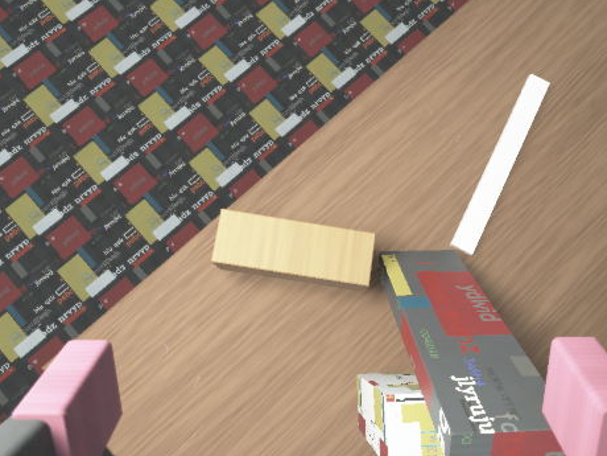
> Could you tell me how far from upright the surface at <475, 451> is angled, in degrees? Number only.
57
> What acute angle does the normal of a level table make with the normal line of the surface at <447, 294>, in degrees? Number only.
57
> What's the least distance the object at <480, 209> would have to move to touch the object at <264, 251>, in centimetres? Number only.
6.8
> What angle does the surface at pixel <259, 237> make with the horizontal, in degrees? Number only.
0
